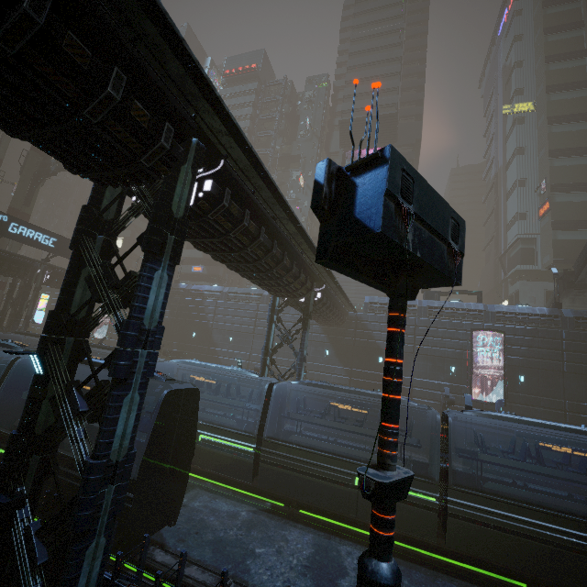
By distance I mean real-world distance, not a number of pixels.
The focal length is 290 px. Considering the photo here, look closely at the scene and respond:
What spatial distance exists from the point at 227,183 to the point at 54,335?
249 inches

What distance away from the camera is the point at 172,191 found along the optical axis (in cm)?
766

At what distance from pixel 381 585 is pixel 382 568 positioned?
164 mm

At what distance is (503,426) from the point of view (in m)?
25.7

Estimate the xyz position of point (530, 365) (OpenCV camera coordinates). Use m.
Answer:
(21.12, 6.41, 26.14)

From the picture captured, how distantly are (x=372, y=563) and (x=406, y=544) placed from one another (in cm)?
1221

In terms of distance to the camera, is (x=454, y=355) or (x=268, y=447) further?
(x=454, y=355)

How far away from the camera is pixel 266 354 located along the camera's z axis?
65.9ft

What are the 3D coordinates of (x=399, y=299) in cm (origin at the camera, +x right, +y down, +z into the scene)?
(164, 9, 454)

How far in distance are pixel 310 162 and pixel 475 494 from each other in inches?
2101

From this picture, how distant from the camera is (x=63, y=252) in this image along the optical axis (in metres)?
30.4

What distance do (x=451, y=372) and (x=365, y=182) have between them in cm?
2942

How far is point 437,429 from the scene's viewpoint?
12.7 m

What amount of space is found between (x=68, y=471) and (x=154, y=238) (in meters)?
8.74

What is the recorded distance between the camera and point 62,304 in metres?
7.77

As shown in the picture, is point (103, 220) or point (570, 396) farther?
point (570, 396)

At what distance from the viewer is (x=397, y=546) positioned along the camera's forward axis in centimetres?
1262

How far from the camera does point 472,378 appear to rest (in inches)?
1060

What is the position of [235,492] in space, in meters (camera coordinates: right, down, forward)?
(-3.04, 10.35, 15.30)

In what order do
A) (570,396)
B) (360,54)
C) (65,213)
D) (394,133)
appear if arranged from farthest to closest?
(65,213)
(360,54)
(394,133)
(570,396)

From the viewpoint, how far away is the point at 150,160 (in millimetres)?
6770

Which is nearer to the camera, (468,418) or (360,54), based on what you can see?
(468,418)

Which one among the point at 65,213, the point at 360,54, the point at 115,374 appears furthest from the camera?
the point at 65,213
